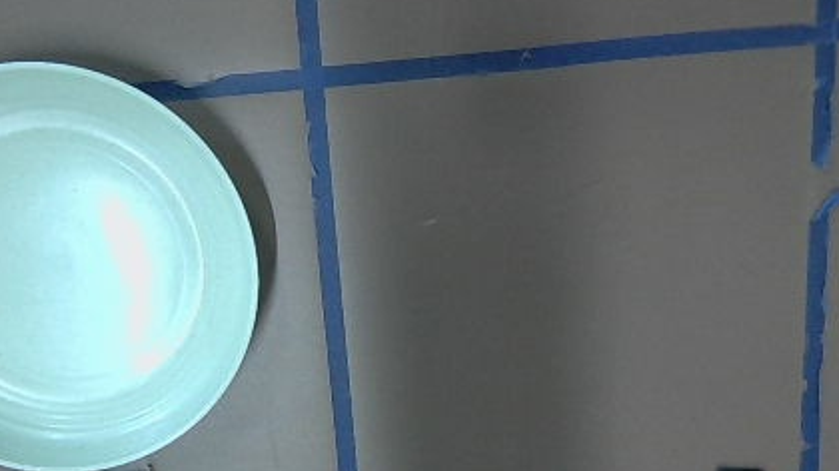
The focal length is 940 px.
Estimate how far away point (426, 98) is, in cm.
43.6
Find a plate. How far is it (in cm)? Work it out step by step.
Position in the image: (44, 244)
Edges: (45, 64), (45, 470)
Size in pixels = 470 - 64 = 406 px
Physical size ~ 19.4 cm
Distance from the camera = focal length * physical size / size in pixels = 940 * 19.4 / 406 = 44.9 cm
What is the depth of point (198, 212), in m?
0.439
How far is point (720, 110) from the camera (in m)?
0.438
